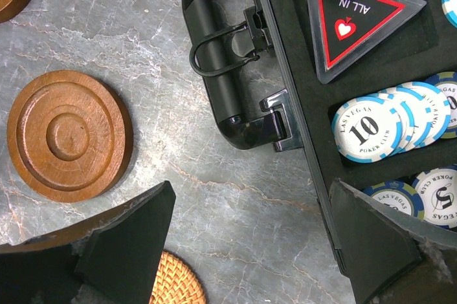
> teleop here, will the bare dark wood coaster at column 69, row 123 fit between the pads at 50 millimetres open? Yes or no?
no
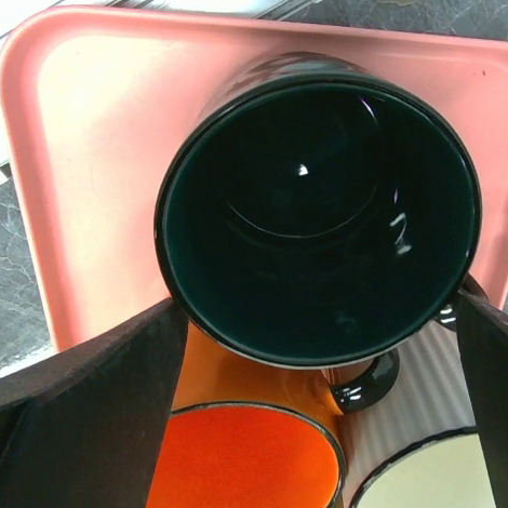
> teleop here, will the dark green mug fit between the pads at 170 millimetres open? Yes or no?
yes
